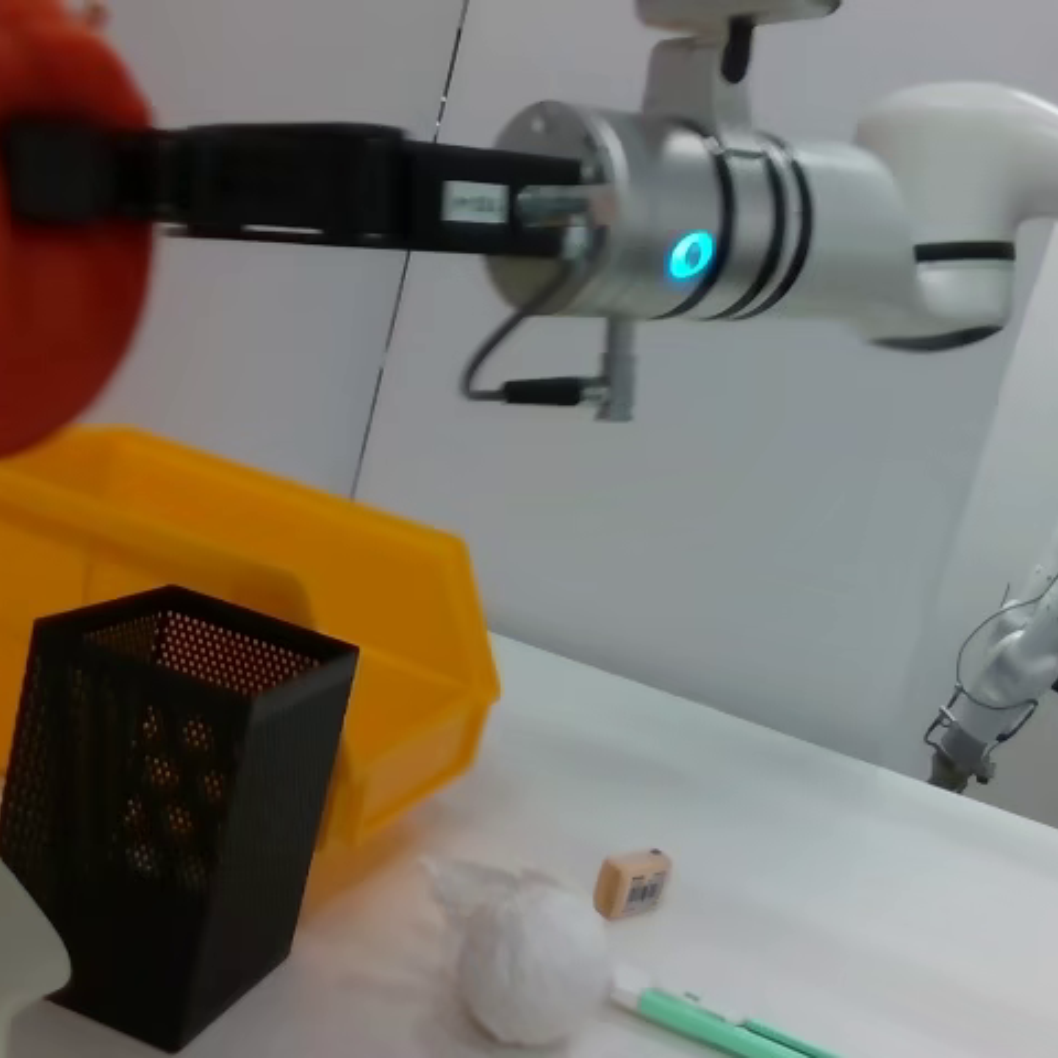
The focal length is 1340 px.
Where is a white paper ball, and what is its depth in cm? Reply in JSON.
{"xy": [534, 959], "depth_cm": 42.8}
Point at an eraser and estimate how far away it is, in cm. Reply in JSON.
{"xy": [631, 882], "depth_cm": 53.5}
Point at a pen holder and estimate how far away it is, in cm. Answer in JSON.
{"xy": [181, 715], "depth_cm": 37.6}
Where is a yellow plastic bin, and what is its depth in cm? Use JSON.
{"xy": [98, 516], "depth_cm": 47.9}
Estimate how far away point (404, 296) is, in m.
0.917
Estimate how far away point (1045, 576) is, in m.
2.071
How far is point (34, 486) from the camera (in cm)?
48.6
